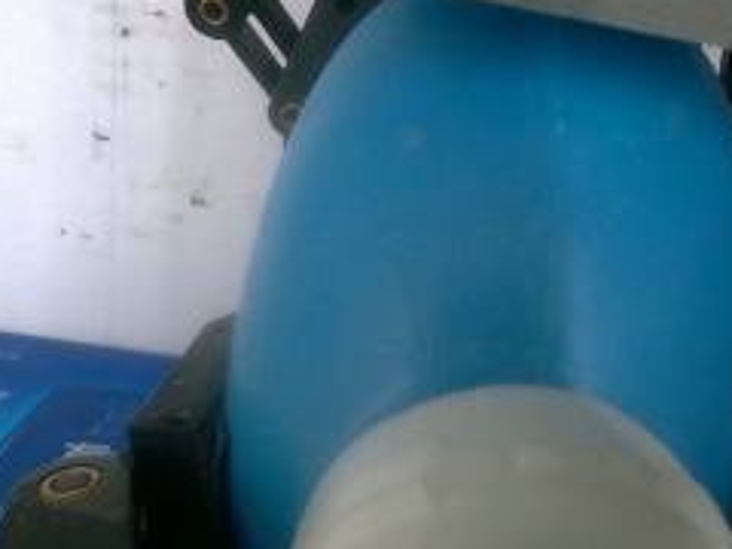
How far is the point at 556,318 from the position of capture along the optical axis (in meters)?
0.066

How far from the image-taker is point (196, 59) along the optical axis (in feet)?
0.959

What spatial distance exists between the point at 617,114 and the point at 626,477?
0.127 feet

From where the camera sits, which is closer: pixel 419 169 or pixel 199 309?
pixel 419 169

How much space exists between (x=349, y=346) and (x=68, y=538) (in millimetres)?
32

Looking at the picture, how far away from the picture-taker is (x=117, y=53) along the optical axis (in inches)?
11.55

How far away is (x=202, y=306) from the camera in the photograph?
1.070 ft

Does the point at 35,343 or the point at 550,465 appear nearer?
the point at 550,465

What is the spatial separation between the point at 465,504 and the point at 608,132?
0.138 feet

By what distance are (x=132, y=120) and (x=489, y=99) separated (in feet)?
0.863

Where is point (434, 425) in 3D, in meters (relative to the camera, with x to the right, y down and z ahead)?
(0.006, 0.014, 0.059)

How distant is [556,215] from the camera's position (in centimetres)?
6.7

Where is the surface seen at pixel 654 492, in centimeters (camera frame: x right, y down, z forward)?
(2.3, 1.8, 5.2)

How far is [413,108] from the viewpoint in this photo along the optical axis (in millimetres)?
73

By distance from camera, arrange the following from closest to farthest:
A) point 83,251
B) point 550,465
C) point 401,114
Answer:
point 550,465, point 401,114, point 83,251

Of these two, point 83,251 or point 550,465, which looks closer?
point 550,465

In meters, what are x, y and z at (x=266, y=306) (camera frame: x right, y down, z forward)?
(-0.011, 0.004, 0.076)

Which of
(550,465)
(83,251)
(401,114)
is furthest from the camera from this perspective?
(83,251)

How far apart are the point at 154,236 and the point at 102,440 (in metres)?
0.105

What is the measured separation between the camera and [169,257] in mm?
320

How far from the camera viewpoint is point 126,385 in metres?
0.297

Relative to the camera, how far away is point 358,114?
2.96 inches
